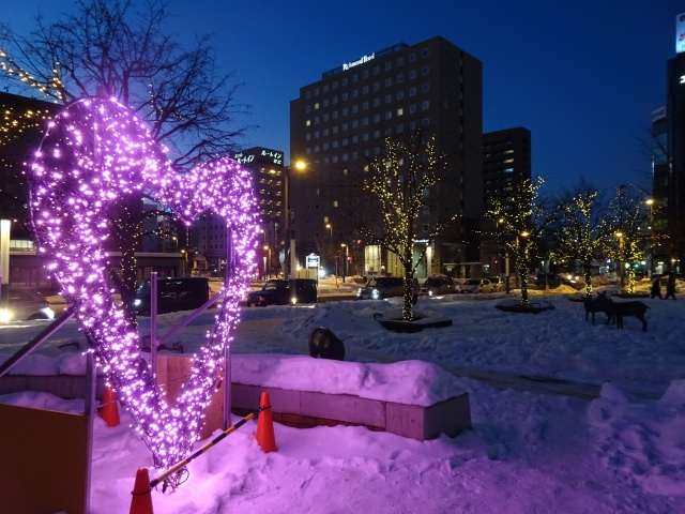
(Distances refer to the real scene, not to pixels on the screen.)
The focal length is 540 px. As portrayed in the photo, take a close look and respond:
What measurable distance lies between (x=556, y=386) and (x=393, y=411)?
4.92 m

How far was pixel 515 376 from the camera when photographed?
10.3m

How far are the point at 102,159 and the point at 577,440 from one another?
231 inches

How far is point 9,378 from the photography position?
7645 mm

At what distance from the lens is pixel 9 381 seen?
7.64 metres

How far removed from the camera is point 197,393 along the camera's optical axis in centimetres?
537

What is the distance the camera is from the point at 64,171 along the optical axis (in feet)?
15.3

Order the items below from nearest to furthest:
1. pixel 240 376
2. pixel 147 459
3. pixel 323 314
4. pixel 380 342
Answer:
1. pixel 147 459
2. pixel 240 376
3. pixel 380 342
4. pixel 323 314

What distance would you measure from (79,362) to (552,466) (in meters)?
6.24

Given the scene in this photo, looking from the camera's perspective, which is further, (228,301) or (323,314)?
(323,314)

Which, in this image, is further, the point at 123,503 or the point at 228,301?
the point at 228,301

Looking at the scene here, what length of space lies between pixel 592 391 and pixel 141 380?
24.5 ft

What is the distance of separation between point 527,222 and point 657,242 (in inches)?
463

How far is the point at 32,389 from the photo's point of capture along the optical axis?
768 centimetres

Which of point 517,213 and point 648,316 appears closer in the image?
point 648,316

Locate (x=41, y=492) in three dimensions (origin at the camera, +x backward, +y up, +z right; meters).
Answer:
(-3.77, -1.64, -2.10)

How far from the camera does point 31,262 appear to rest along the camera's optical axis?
1407 inches

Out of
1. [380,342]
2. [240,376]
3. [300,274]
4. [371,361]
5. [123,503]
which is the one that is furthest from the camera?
[300,274]

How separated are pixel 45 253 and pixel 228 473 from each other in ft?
8.16

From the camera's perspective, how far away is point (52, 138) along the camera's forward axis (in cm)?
601

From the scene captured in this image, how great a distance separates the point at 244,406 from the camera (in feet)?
21.9

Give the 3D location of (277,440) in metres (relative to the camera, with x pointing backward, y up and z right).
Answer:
(-5.83, -1.98, -0.70)

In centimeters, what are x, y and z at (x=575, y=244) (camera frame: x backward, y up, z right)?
(-2998, 68, 1293)
